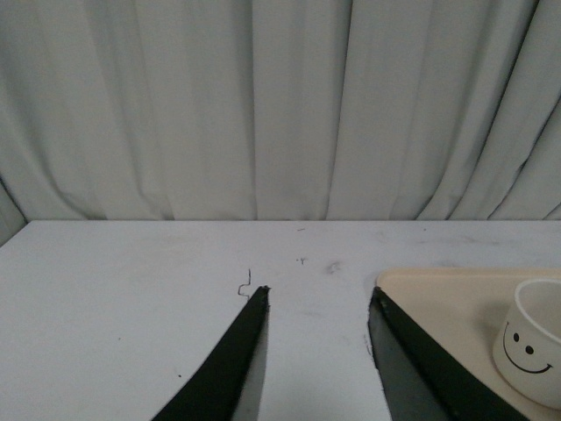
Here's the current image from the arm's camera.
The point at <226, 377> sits 7 centimeters from the camera.
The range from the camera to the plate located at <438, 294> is 46 centimeters.
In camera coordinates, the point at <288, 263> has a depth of 51 centimeters.
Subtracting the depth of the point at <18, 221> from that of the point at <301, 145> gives -8 centimeters.
